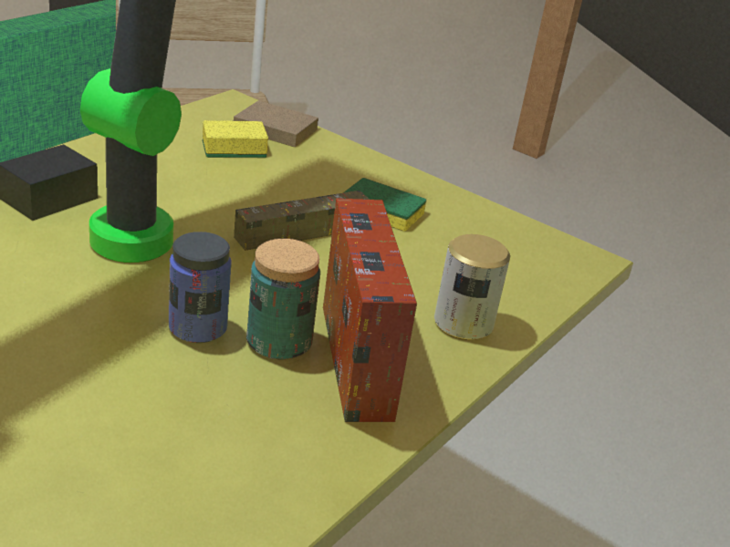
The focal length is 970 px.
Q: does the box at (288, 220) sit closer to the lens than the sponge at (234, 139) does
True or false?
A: true
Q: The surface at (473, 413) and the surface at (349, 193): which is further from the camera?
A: the surface at (349, 193)
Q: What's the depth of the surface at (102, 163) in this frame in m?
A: approximately 1.44 m
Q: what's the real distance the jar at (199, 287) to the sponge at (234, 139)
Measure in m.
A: approximately 0.49 m
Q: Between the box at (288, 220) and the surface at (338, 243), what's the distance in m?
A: approximately 0.22 m
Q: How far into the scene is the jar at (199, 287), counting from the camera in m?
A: approximately 1.05 m
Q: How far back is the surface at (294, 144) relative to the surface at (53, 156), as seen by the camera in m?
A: approximately 0.25 m
